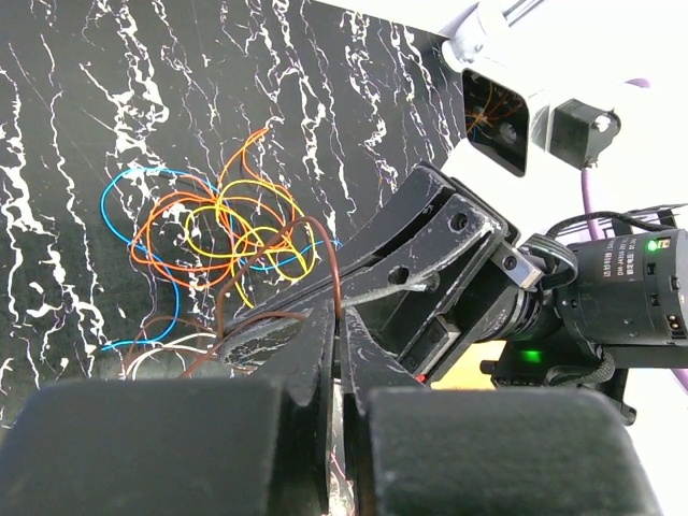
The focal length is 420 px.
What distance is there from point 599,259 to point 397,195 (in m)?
0.11

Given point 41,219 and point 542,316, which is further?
point 41,219

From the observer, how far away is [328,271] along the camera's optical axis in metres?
0.19

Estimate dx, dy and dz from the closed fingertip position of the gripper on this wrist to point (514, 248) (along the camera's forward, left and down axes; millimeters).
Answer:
(20, -70, -25)

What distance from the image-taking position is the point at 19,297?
345 mm

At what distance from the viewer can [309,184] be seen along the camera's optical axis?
53.7 centimetres

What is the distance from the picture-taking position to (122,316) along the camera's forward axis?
384 mm

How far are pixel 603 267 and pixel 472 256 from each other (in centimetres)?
8.7

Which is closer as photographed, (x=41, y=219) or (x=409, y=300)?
(x=409, y=300)

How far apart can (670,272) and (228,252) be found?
384mm

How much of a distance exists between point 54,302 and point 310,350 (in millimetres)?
353

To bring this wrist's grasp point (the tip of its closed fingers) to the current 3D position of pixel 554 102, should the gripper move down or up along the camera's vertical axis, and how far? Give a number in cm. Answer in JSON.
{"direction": "up", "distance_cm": 7.7}

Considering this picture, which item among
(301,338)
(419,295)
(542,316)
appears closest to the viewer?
(301,338)

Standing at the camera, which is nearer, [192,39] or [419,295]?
[419,295]

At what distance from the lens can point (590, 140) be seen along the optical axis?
15.9 cm

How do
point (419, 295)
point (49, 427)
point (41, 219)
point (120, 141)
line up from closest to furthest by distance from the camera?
point (49, 427), point (419, 295), point (41, 219), point (120, 141)

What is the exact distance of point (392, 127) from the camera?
0.66 m

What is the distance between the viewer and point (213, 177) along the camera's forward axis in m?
0.47

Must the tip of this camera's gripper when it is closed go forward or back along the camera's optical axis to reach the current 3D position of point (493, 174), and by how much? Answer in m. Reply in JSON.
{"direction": "forward", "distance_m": 0.042}

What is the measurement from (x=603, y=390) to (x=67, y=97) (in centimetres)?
51.2

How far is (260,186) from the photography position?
497mm

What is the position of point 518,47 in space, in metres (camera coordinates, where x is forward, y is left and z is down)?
(0.763, -0.318, -0.394)

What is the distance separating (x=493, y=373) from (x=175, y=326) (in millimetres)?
296

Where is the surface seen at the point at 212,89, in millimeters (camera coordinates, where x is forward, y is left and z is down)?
(491, 157, -203)

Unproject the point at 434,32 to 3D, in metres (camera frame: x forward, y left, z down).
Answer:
(0.779, -0.167, -0.429)

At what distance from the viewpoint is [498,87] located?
0.17 m

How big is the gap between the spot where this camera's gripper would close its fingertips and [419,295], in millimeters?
49
